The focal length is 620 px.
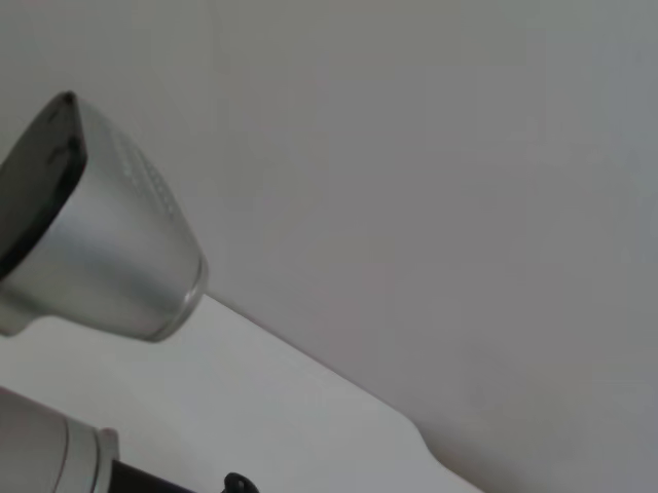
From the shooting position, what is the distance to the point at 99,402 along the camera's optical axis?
0.559 m

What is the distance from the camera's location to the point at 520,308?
16.86 inches

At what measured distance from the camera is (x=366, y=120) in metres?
0.457

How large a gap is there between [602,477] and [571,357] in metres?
0.092

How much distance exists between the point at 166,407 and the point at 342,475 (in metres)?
0.172

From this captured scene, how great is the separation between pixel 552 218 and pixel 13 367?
1.639 feet

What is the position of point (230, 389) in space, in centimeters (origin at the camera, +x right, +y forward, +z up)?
(-9.8, 58.0, -13.2)

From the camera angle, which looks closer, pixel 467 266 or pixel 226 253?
pixel 467 266

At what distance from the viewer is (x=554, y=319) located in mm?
413

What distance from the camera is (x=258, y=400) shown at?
56.9cm

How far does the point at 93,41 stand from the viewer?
63.0cm

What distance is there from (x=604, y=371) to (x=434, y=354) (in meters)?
0.136

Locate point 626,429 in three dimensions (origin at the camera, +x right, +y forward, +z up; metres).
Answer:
(0.189, 0.408, -0.118)

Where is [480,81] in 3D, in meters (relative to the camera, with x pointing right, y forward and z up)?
(0.089, 0.385, 0.102)

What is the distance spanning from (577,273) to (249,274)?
1.125 ft

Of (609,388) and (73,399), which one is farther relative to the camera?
(73,399)

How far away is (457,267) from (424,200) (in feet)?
0.178

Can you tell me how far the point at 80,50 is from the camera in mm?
654

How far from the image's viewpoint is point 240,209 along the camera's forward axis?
602 millimetres

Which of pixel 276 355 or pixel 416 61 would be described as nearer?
pixel 416 61

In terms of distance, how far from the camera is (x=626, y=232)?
0.360 m
